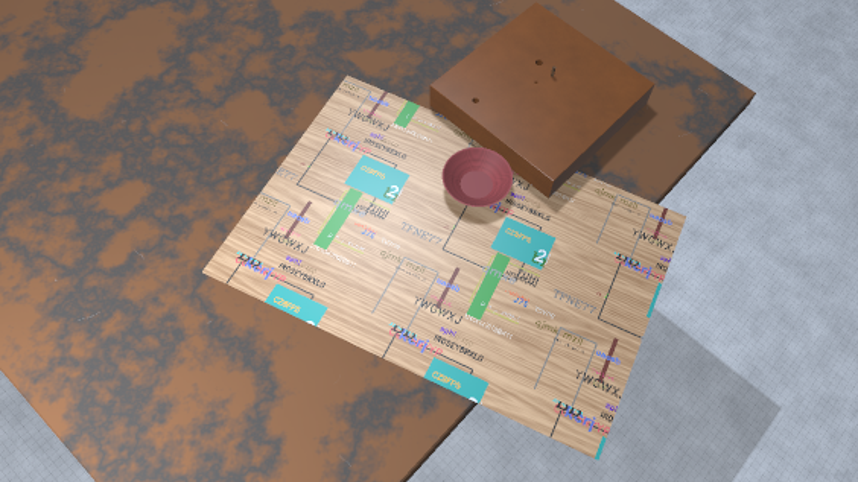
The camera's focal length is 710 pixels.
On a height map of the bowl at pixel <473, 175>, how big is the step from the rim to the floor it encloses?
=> 18 mm
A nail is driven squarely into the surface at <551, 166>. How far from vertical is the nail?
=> 1°
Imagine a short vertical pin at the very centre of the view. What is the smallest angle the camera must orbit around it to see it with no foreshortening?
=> 62°
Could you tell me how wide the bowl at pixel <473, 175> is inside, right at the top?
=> 82 mm
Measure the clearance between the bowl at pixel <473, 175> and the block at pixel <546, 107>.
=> 6 mm
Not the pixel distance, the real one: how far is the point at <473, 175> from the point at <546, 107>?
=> 127 mm
